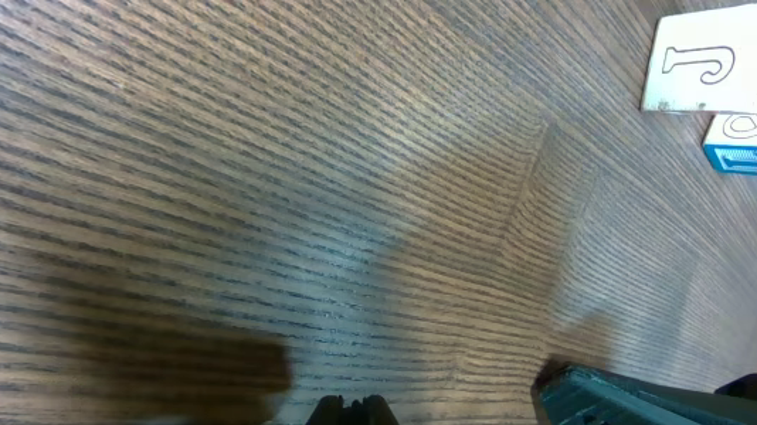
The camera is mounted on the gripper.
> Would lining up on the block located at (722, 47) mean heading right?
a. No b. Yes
b.
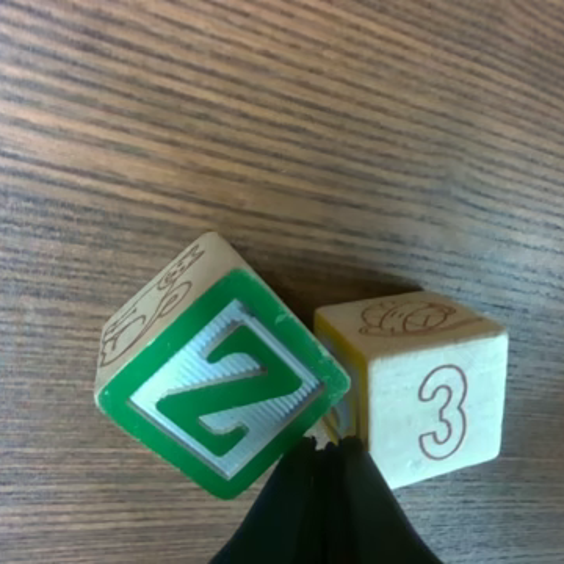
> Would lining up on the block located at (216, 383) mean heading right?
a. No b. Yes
a.
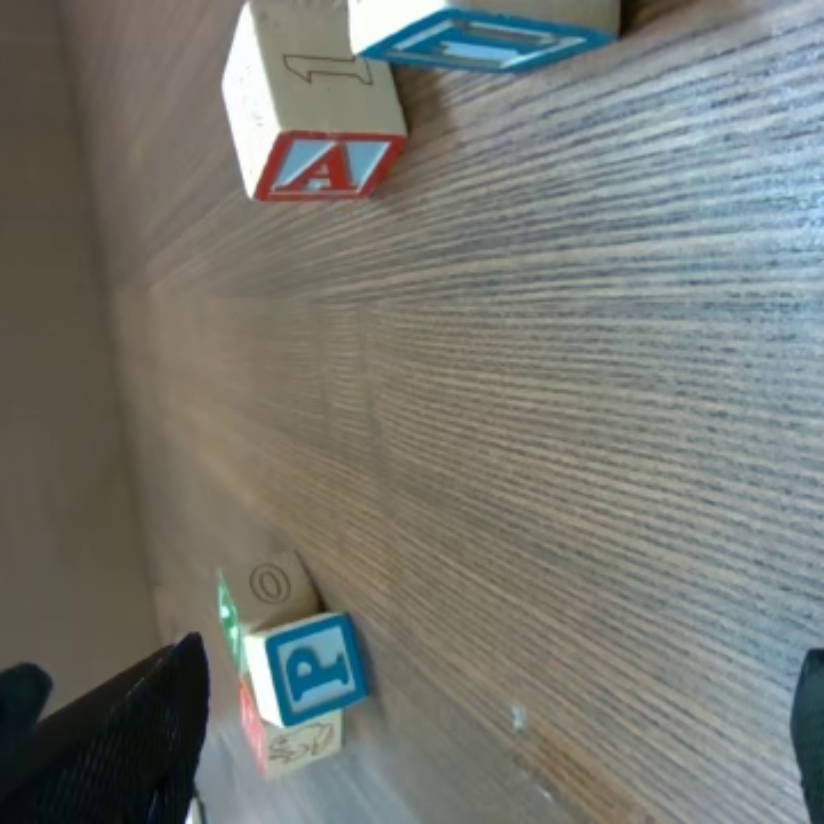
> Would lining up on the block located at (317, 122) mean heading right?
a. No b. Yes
a.
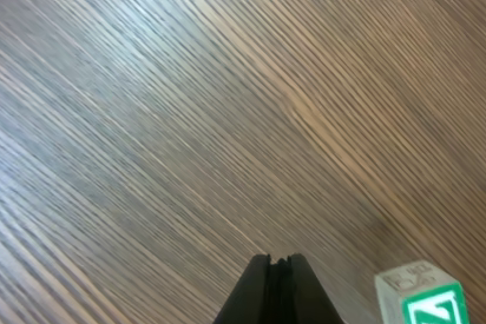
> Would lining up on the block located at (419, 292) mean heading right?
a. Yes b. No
a.
